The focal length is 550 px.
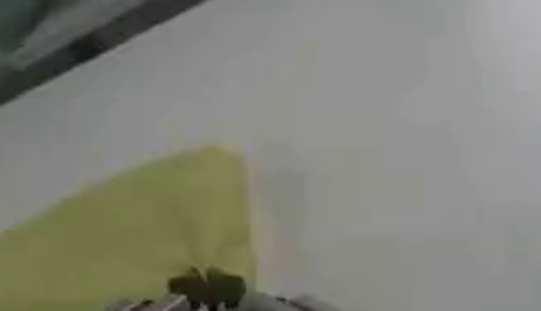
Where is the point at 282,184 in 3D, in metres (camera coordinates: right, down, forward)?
(0.005, 0.015, 0.293)

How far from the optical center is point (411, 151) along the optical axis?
269 mm

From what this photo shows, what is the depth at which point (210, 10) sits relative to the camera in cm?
54.1

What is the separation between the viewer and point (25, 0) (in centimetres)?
129.8

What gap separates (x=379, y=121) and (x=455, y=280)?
0.11m

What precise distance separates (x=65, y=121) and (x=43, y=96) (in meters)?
0.12

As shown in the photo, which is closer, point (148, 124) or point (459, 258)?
point (459, 258)

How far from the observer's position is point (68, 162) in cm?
43.8

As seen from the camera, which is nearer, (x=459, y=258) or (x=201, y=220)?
(x=459, y=258)

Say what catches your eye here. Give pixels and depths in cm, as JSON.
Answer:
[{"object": "T-shirt", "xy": [70, 277], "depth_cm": 26.5}]

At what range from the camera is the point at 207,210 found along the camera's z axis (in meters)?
0.26

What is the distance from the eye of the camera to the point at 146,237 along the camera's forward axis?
0.868 feet

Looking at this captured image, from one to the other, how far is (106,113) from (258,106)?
17.9 cm

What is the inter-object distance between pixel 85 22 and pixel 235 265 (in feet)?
3.19

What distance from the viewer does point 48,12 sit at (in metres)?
1.31

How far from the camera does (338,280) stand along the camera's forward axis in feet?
0.76

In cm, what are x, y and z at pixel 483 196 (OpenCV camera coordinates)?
(8.4, 1.6, 23.2)
